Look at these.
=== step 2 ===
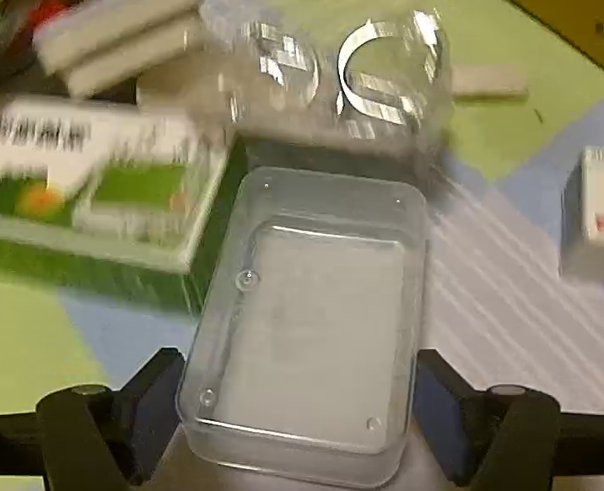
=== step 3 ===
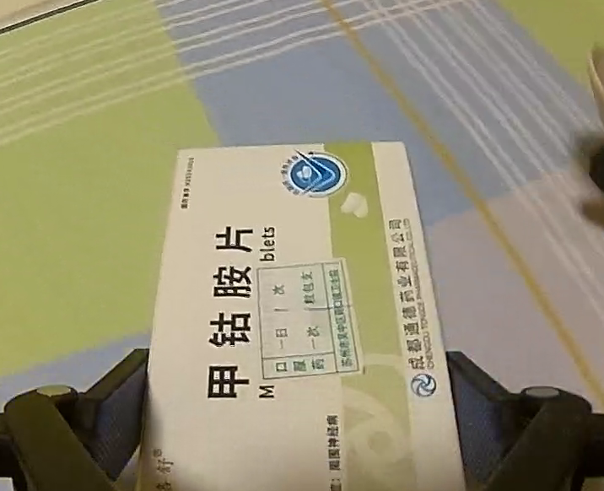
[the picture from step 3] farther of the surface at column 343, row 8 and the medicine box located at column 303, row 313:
the surface at column 343, row 8
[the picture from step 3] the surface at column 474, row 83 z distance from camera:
229 mm
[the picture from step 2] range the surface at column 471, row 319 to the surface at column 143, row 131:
114 mm
